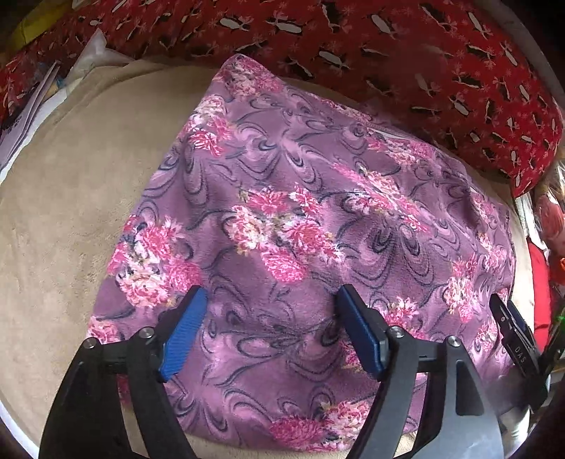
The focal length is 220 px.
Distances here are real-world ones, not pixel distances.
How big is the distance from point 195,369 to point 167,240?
7.1 cm

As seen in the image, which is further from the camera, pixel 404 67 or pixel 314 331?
pixel 404 67

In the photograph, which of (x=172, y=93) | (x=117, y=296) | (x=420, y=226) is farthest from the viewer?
(x=172, y=93)

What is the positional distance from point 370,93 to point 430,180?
0.171 m

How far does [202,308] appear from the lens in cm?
9.9

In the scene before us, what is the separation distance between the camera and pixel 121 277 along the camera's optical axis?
0.097 metres

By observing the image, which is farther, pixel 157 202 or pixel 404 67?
pixel 404 67

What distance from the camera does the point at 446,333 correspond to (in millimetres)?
106

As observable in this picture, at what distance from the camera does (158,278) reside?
103mm

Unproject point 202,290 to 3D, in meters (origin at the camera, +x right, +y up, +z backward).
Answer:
(-0.036, -0.029, -0.102)

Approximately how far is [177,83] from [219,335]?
30.6 centimetres

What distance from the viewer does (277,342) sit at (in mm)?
100

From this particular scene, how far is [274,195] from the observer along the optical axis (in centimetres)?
12.9

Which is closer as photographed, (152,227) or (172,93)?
(152,227)

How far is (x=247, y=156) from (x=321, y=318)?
0.108 meters

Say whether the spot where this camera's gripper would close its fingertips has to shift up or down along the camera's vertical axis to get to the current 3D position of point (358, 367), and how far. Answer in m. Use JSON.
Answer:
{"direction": "down", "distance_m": 0.038}

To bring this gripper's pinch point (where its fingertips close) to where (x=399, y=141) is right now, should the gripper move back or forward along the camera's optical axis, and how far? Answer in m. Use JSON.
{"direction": "forward", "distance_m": 0.039}

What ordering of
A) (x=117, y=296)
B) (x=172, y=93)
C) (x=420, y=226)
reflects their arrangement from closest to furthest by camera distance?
(x=117, y=296) → (x=420, y=226) → (x=172, y=93)

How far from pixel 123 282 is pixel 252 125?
137 millimetres

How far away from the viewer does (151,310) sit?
0.095 meters

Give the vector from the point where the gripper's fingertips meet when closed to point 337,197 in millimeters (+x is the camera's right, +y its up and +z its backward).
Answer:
(41, 58, -7)

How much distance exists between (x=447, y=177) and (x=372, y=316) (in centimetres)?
17.4

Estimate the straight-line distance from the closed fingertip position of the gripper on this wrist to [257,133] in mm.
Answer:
108

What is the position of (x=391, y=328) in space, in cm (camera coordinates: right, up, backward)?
(4.7, -3.9, -7.2)

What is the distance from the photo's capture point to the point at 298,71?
0.241 meters

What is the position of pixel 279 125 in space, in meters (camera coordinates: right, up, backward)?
(0.003, 0.083, -0.154)

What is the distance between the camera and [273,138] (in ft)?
0.482
